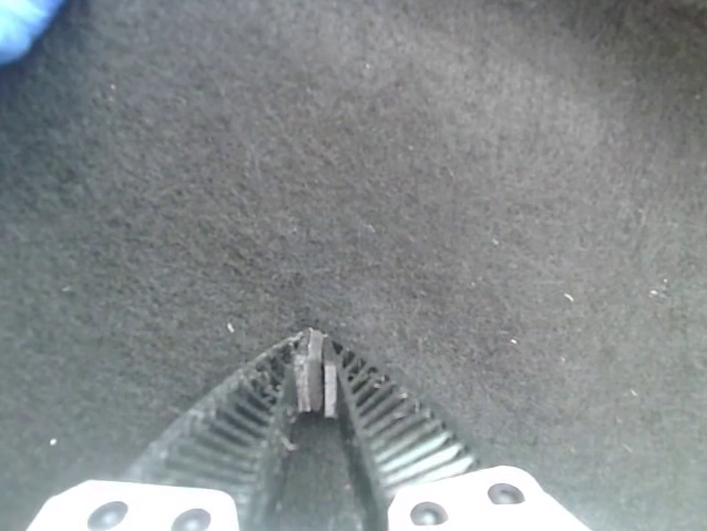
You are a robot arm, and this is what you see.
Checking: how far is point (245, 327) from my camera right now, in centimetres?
Point (245, 327) sits about 12.6 cm away.
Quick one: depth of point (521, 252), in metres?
Maybe 0.127 m.
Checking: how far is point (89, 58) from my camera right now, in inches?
Roughly 4.6 in.
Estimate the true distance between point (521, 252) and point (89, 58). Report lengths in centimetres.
That's roughly 11.3 cm.
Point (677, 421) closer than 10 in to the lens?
Yes.
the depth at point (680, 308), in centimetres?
About 13.1 cm from the camera.
